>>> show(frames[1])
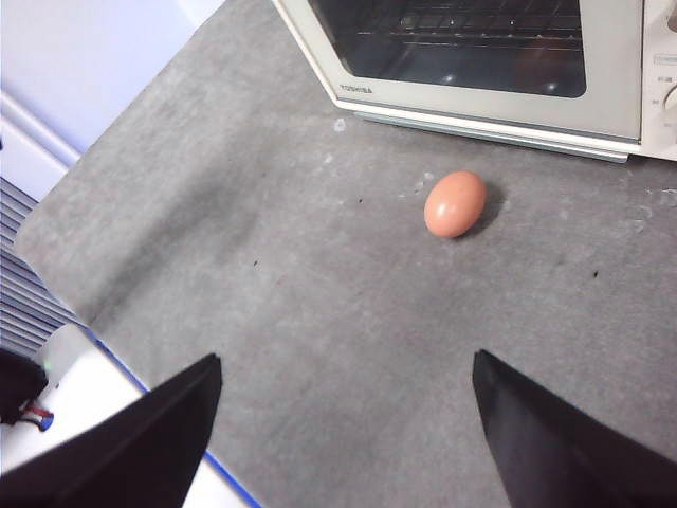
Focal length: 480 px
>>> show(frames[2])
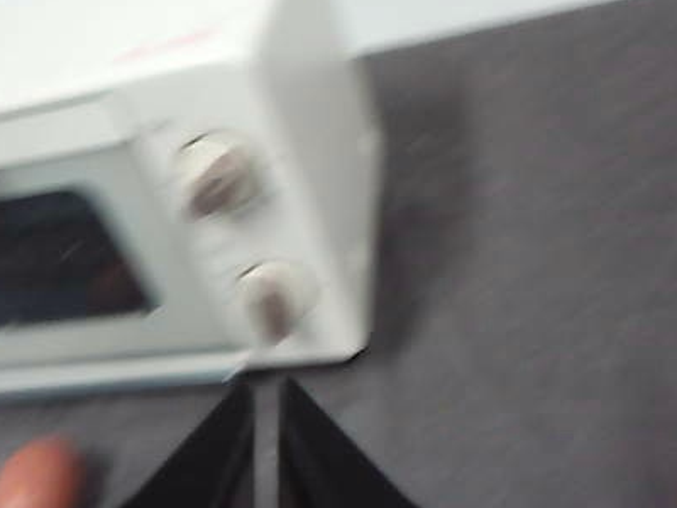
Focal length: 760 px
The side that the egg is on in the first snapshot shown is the right.
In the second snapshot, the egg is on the left.
